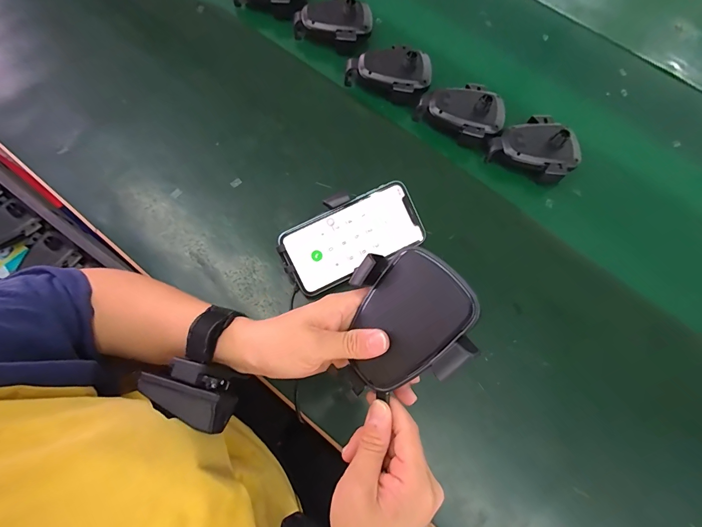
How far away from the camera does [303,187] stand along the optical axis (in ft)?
1.395

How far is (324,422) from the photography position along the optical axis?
346mm

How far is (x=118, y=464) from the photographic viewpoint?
197mm

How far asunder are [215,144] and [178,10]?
0.222 metres

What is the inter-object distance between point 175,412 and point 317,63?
0.506 meters

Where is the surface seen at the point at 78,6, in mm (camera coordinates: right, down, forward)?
(-383, -361, 484)

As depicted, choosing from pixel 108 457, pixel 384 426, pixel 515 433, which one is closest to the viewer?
pixel 108 457

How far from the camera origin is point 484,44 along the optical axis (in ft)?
1.935

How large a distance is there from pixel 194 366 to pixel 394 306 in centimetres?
15.4

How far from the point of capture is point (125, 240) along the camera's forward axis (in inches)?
15.44

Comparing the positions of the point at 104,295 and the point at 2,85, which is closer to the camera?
the point at 104,295

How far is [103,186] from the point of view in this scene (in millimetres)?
413

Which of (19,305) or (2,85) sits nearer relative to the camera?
(19,305)

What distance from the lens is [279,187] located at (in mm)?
427

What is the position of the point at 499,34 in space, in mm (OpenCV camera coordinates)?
(248, -383, 577)

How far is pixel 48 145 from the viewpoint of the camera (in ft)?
1.406

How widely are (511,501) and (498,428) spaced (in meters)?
0.063

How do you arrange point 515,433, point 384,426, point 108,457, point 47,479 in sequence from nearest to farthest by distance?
point 47,479
point 108,457
point 384,426
point 515,433

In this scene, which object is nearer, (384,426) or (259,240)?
(384,426)

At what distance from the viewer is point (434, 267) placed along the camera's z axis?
0.806ft

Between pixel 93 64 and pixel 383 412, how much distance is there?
1.855 feet

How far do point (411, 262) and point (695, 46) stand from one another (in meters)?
0.686

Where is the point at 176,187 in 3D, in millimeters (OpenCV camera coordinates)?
(-210, -91, 415)
